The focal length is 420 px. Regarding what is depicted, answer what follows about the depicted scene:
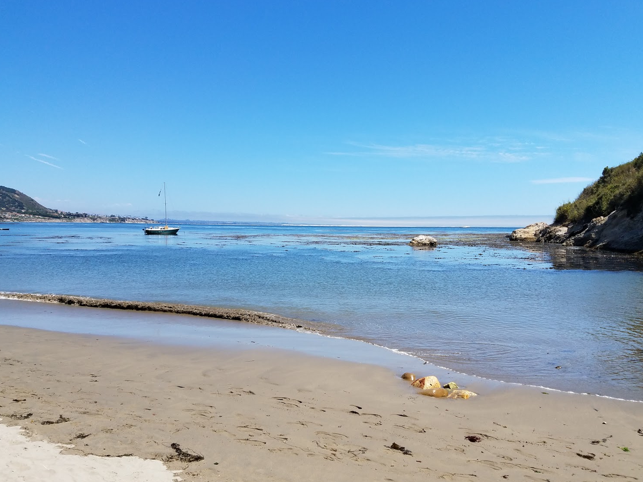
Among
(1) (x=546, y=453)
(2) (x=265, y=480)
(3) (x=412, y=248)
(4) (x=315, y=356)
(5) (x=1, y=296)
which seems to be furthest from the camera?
(3) (x=412, y=248)

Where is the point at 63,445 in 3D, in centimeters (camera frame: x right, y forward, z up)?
(-271, 449, -215)

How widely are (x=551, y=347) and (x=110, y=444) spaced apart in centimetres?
926

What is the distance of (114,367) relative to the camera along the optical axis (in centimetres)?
794

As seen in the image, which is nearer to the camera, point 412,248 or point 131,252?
point 131,252

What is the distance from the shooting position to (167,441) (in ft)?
15.4

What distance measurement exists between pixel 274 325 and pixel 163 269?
665 inches

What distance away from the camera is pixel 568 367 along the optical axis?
8302mm

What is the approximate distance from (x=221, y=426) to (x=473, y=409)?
11.7 feet

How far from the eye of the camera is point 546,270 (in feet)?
85.2

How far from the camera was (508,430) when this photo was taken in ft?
17.8

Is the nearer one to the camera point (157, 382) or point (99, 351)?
point (157, 382)

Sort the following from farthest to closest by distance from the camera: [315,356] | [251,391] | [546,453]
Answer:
[315,356]
[251,391]
[546,453]

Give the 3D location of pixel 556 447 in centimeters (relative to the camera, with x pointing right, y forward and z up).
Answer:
(278, 496, -244)

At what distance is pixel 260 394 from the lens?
652 cm

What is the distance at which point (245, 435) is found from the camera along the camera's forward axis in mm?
4968

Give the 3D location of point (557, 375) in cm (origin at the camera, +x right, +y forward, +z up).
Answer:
(441, 786, -252)

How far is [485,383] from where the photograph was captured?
7.37m

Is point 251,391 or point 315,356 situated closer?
point 251,391

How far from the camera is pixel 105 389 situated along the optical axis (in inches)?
259

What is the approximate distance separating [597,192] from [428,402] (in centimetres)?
5074

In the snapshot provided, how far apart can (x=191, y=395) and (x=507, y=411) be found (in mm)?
4666

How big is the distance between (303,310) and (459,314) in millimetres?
5091
